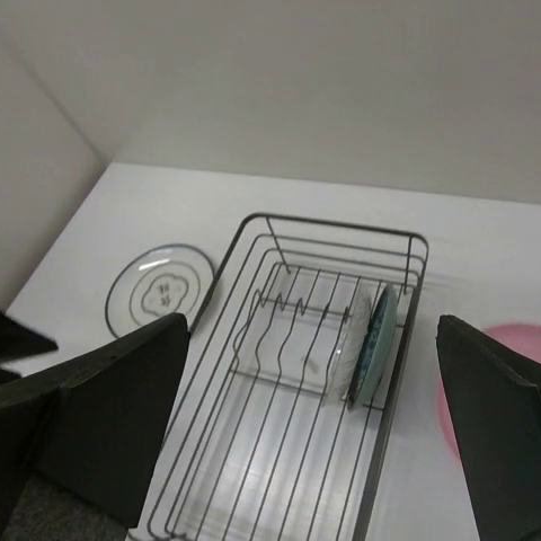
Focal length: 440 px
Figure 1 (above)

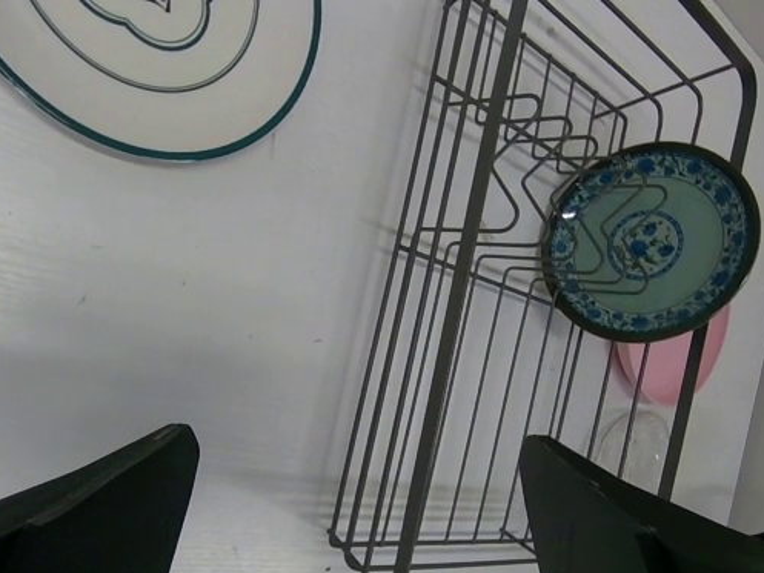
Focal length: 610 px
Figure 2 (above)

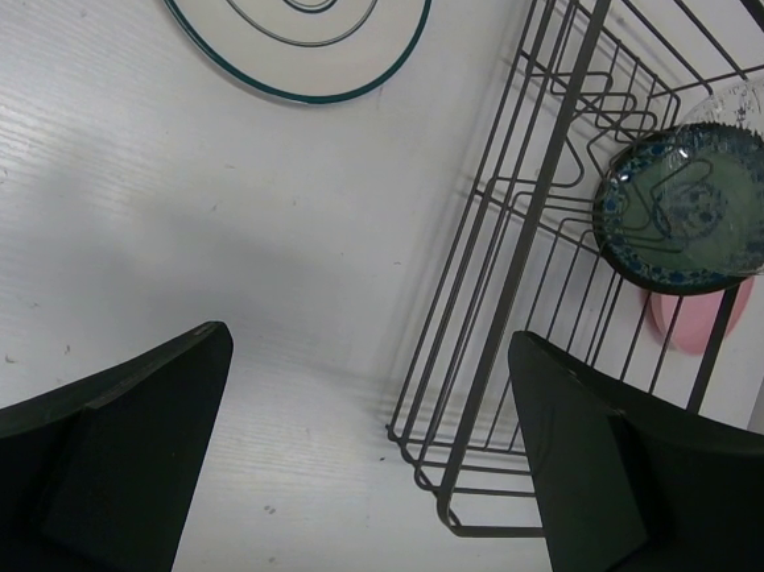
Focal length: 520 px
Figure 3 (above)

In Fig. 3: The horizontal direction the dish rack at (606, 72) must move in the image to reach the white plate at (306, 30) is left.
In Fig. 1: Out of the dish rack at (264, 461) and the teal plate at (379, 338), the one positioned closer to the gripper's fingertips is the teal plate.
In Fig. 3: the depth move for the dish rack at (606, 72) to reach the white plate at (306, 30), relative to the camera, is closer
